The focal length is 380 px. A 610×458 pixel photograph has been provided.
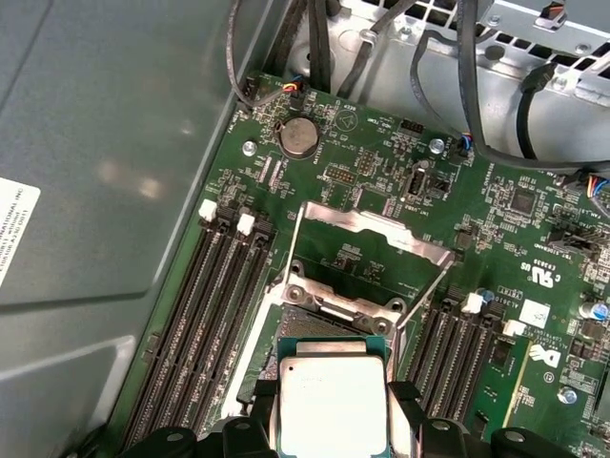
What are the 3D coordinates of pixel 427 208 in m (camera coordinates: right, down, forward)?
(0.064, -0.013, 0.198)

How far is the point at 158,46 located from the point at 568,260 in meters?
0.21

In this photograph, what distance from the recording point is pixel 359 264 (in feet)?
0.65

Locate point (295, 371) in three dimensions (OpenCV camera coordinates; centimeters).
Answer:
(-0.4, 5.3, 14.4)

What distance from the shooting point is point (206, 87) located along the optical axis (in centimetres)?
17.4

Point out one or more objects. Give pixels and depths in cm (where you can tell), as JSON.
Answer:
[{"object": "round coin battery", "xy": [298, 138], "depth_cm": 20.0}, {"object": "cover plate", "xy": [381, 231]}]

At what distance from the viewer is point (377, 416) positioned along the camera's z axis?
0.456 ft

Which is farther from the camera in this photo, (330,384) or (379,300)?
(379,300)

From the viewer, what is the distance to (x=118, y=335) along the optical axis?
17.9 cm

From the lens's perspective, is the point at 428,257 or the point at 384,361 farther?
the point at 428,257

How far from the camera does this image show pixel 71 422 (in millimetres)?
168

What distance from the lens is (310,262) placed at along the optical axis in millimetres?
198

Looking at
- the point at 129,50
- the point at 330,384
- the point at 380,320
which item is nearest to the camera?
the point at 129,50

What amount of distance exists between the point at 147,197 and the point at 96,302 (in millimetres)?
47

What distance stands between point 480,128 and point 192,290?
0.16 meters

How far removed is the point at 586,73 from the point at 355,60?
0.13m

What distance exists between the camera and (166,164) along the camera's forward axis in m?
0.17

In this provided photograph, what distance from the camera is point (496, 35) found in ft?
0.68
